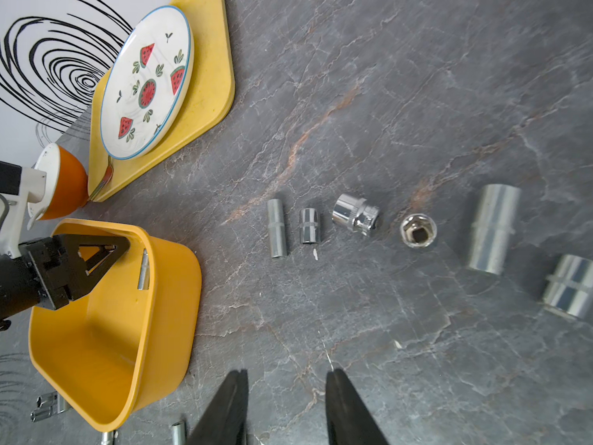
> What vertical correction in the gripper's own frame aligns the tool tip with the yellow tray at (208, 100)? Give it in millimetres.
81 mm up
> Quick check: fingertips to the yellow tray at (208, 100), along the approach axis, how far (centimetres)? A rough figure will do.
28 cm
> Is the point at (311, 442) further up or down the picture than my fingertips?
down
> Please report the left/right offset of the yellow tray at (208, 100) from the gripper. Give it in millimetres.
93 mm left
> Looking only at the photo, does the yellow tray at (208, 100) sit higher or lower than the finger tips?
higher
